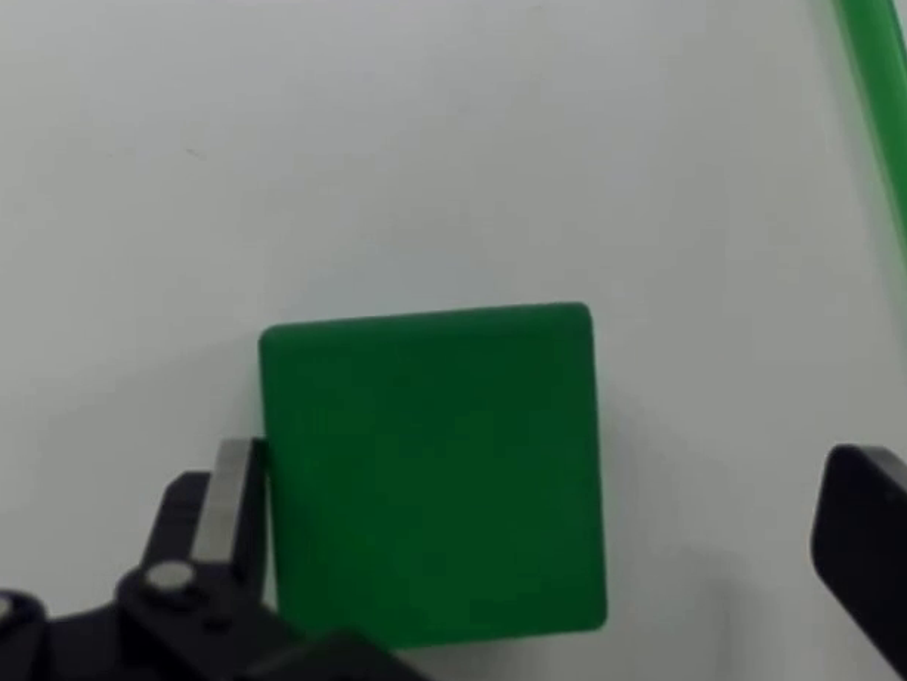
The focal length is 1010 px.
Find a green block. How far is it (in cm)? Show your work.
Pixel: (433, 443)
Opposite edges: (423, 315), (448, 642)
Span in pixels = sqrt((448 - 423)^2 + (642 - 315)^2) = 328 px
True span ≈ 5.2 cm
Depth = focal length * true span / span in pixels = 1010 * 5.2 / 328 = 16.0 cm
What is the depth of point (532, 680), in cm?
20.2
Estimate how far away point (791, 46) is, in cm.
19.9
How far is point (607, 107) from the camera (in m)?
0.198
